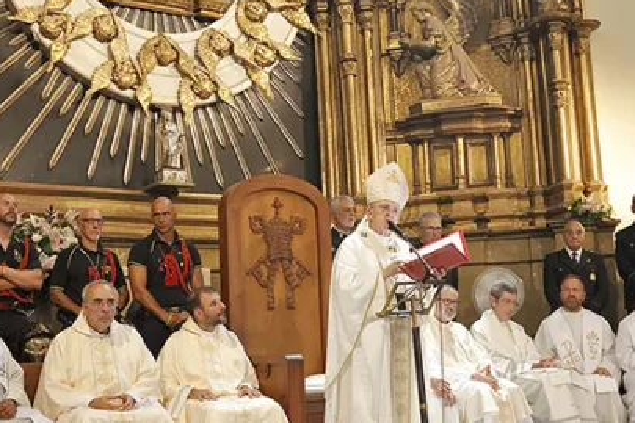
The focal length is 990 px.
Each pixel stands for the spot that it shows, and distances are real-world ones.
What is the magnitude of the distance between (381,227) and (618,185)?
459 centimetres

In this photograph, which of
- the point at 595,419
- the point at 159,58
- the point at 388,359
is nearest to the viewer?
the point at 388,359

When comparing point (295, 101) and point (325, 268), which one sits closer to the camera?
point (325, 268)

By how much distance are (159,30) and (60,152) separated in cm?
160

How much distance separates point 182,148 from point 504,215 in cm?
328

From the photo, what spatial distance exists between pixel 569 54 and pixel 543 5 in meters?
0.59

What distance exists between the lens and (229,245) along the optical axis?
25.0 ft

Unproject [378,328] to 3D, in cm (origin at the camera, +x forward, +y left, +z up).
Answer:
(599, -36, -70)

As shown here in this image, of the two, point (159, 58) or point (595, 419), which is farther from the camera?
point (159, 58)

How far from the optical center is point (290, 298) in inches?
306

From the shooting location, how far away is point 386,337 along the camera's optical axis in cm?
598

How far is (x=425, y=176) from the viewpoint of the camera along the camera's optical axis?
10.1 metres

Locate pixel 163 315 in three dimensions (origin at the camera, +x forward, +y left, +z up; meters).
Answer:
(7.00, 1.10, -0.74)

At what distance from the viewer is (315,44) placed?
1018 cm

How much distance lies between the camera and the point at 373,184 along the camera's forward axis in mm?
6292

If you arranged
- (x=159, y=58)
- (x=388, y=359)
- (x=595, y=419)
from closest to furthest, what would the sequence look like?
1. (x=388, y=359)
2. (x=595, y=419)
3. (x=159, y=58)

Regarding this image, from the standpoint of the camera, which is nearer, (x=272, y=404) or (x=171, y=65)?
(x=272, y=404)

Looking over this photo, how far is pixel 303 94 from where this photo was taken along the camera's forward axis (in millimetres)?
10072

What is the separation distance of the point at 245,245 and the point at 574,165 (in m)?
3.76

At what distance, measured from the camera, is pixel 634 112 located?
10.1 meters

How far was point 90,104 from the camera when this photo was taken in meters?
8.81

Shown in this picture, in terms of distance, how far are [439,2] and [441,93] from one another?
3.51ft

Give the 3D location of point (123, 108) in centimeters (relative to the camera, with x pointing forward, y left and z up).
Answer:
(897, 179, 94)
